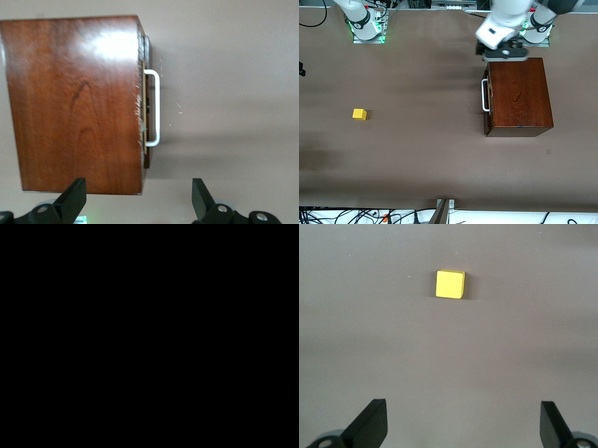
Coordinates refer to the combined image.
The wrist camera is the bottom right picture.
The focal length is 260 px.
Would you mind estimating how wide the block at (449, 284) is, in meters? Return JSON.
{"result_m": 0.056}
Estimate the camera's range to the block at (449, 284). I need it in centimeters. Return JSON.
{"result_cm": 50.2}
